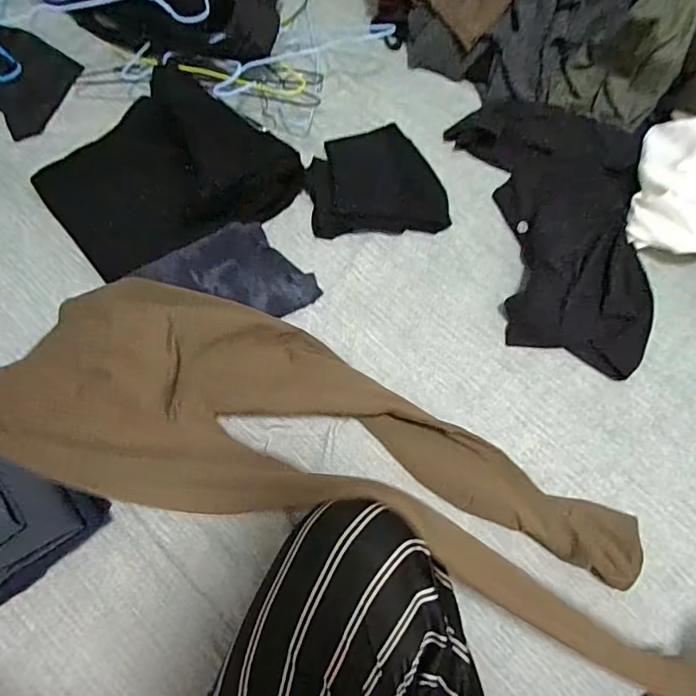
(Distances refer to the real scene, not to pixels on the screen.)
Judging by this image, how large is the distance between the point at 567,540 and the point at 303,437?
0.317 meters

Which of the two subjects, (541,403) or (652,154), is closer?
(541,403)

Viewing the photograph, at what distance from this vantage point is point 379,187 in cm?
69.2

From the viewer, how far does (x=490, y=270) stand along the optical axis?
676 mm

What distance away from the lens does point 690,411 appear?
59.1 cm

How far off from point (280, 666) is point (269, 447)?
252 mm

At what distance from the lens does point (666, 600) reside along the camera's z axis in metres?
0.502

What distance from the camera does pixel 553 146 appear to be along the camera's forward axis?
704 millimetres

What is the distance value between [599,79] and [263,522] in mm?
747

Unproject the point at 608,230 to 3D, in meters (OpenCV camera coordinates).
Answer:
(0.341, -0.148, 0.668)

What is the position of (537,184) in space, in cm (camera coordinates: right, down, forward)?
(25.9, -21.7, 70.3)

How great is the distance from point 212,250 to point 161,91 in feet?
0.744

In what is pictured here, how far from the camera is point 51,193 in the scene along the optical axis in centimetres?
70.6

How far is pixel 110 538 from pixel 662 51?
35.47 inches

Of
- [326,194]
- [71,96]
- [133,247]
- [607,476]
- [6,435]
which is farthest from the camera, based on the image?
[71,96]

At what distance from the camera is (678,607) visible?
1.647 ft

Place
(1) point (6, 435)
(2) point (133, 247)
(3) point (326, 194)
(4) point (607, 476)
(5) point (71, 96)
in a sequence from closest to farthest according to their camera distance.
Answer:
(1) point (6, 435) → (4) point (607, 476) → (2) point (133, 247) → (3) point (326, 194) → (5) point (71, 96)

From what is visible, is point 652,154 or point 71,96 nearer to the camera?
point 652,154

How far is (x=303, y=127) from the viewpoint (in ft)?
2.496

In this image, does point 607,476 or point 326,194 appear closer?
point 607,476

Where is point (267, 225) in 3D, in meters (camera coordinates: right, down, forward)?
(-0.115, -0.164, 0.698)

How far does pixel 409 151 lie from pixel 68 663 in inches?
29.53

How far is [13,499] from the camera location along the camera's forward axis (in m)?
0.456
